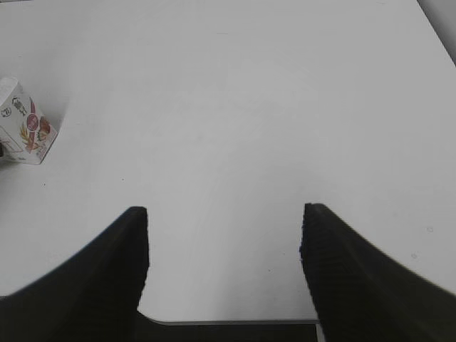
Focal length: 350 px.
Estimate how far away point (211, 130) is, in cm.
43.5
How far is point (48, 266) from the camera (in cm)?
34.5
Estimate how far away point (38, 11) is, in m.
0.627
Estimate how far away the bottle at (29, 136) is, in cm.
41.1
